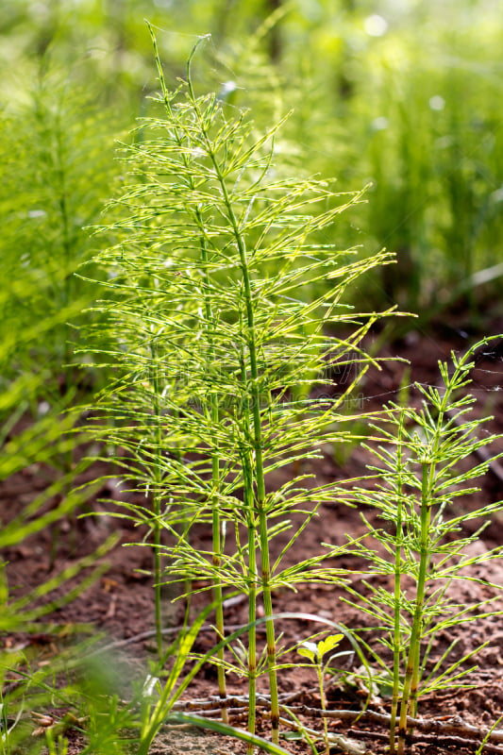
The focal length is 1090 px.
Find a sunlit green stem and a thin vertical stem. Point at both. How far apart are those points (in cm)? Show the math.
Sunlit green stem: pixel (214, 402), depth ~ 64.2 cm
Thin vertical stem: pixel (258, 421), depth ~ 59.1 cm
Difference across the image ~ 2.7 cm
Depth difference = 64.2 - 59.1 = 5.1 cm
Distance = sqrt(difference across the image**2 + depth difference**2) = sqrt(2.7**2 + 5.1**2) = 5.8 cm
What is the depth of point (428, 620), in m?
0.628
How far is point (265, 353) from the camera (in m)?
0.615
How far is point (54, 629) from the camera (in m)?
0.841
